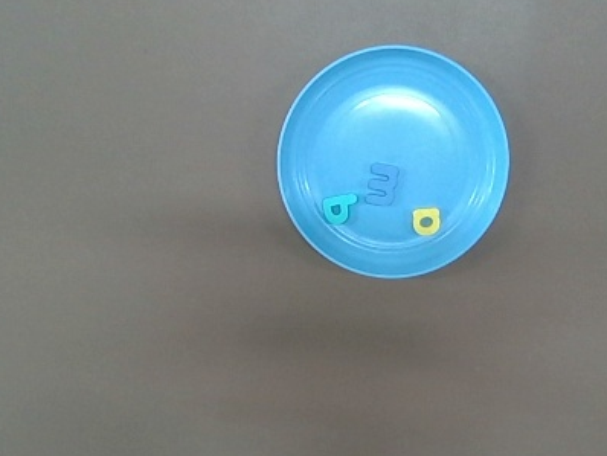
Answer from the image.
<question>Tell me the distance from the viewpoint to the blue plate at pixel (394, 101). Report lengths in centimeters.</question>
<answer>51.2 cm</answer>
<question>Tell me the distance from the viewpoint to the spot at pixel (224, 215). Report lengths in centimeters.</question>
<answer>55.5 cm</answer>
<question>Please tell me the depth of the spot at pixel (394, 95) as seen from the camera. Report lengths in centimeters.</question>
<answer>51.1 cm</answer>
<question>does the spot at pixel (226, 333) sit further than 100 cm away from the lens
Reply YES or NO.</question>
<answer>NO</answer>
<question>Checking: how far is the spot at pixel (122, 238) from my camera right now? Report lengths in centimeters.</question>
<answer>57.0 cm</answer>
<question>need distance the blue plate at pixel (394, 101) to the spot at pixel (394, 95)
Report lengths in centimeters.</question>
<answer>0.5 cm</answer>
